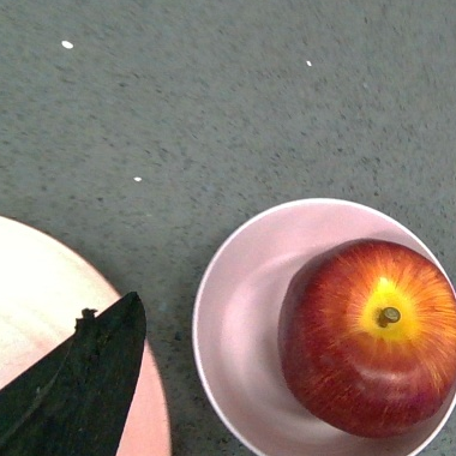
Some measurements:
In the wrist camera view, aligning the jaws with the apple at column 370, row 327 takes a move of 2 cm right and 6 cm down.
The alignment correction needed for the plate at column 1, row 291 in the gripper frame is 15 cm left and 7 cm down.
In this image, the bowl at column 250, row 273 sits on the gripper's left.
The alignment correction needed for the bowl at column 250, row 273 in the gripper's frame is 3 cm left and 8 cm down.
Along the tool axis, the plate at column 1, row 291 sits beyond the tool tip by 10 cm.
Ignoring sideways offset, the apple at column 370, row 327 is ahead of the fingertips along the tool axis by 6 cm.
